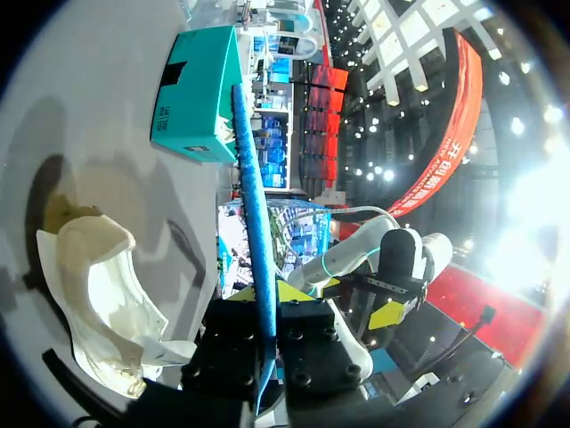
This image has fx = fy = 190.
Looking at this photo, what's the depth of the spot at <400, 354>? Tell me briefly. 3.38 m or so.
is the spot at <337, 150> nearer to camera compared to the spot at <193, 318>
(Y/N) N
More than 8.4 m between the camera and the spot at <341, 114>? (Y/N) N
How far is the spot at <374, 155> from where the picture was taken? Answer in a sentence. I'd say 5.54 m.
